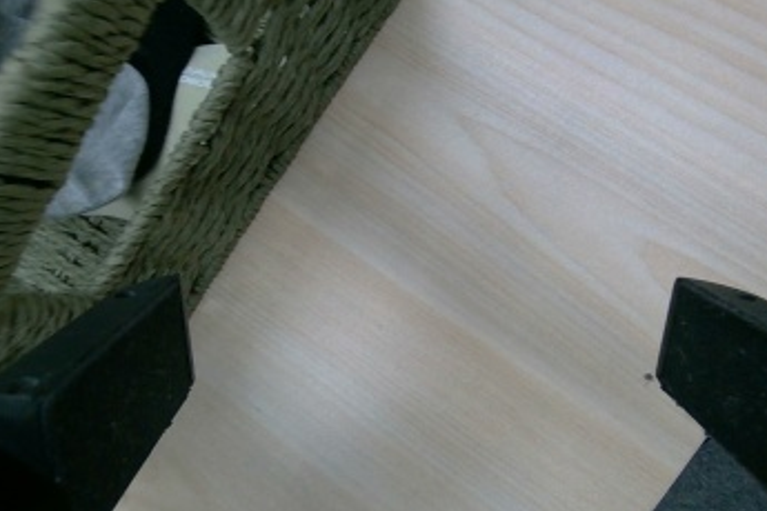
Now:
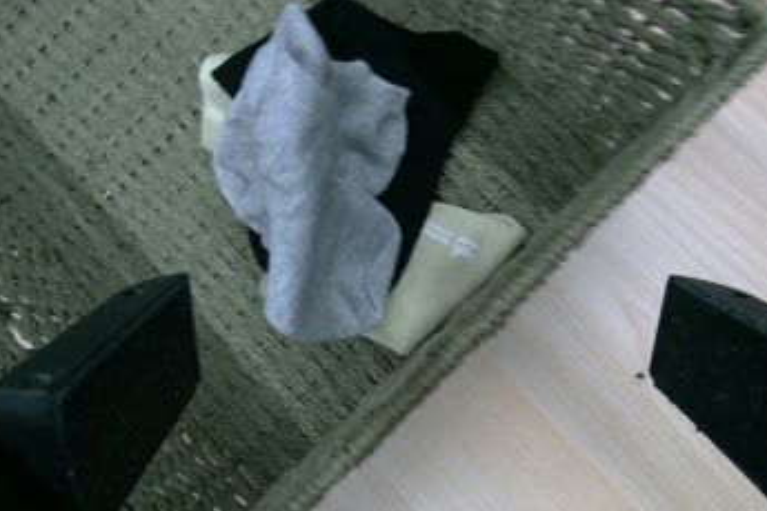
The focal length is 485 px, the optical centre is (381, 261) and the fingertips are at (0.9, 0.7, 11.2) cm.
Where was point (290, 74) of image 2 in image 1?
out of view
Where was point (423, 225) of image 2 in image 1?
[182, 72]
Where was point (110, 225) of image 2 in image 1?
out of view
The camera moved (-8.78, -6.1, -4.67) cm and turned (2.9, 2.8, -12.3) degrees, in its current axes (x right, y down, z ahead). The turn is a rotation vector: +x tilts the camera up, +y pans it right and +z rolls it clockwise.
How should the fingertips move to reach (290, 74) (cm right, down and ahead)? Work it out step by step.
Same point in image 1: out of view, so can't triangulate
Depth: about 15.7 cm
Right of the camera = (x - centre x) * depth / focal length = (290 - 381) * 15.7 / 485 = -2.9 cm
Down from the camera = (y - centre y) * depth / focal length = (74 - 261) * 15.7 / 485 = -6.1 cm
From the fingertips = (right, down, depth) - fingertips = (-2.9, -6.1, 15.7) - (0.9, 0.7, 11.2) = (-3.8, -6.8, 4.5) cm
Is that point where the fingertips would close? no
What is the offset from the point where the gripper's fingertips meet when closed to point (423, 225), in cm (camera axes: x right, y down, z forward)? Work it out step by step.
Same point in image 1: (182, 72)
Lens distortion: small
With the camera's turn undone = (182, 72) rotated by (-2.9, -2.8, 12.3) degrees = (201, 56)
Shift in x = 201 - 423 = -222 px
Pixels from centre = 201 - 381 = -180 px
Depth = (focal length * move right - pixels from centre * move ahead) / shift = (485 * (-8.78) - (-180) * (-4.67)) / (-222) = (-4258.3 - 840.6) / (-222) = -5098.9 / (-222) = 23.0 cm
Right of the camera = (x - centre x) * depth / focal length = (423 - 381) * 23.0 / 485 = 2.0 cm
Down from the camera = (y - centre y) * depth / focal length = (225 - 261) * 23.0 / 485 = -1.7 cm
From the fingertips = (right, down, depth) - fingertips = (2.0, -1.7, 23.0) - (0.9, 0.7, 11.2) = (1.1, -2.4, 11.8) cm
Is that point where the fingertips would close? no
